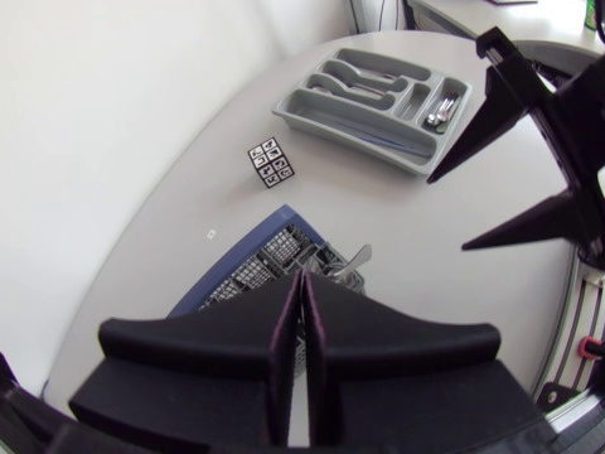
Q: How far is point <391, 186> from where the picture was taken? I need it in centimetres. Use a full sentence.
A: From where the picture was taken, point <391, 186> is about 47.2 cm away.
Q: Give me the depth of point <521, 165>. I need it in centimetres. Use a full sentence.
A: Point <521, 165> sits 40.4 cm from the camera.
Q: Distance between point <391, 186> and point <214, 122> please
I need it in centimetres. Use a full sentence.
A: Point <214, 122> lies at a distance from point <391, 186> of about 52.3 cm.
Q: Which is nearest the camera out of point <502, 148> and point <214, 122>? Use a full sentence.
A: Comparing point <502, 148> with point <214, 122>, the nearer to the camera is point <502, 148>.
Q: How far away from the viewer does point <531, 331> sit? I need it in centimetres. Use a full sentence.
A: The camera's distance to point <531, 331> comes out to 29.3 cm.
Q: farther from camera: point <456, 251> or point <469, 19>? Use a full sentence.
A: Between point <456, 251> and point <469, 19>, the one lying at greater depth is point <469, 19>.
